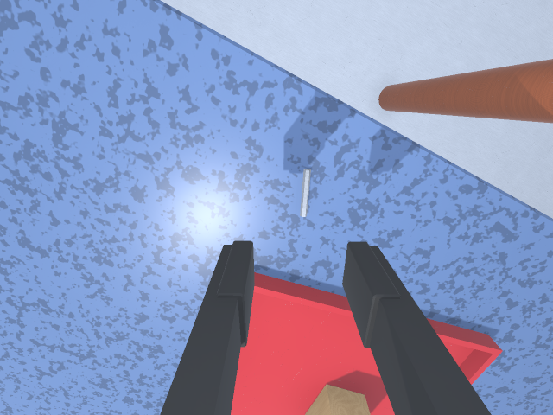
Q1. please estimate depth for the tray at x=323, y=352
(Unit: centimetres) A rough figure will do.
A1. About 23 cm from the camera.

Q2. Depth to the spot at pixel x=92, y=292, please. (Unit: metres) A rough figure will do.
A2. That's 0.22 m.

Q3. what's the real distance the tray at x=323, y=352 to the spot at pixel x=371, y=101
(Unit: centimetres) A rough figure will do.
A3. It comes to 96 cm.

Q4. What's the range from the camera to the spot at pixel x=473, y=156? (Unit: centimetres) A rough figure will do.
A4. 104 cm, roughly.

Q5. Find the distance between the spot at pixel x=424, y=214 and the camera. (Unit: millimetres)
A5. Its depth is about 184 mm.

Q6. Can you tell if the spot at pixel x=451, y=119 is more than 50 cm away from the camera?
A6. Yep

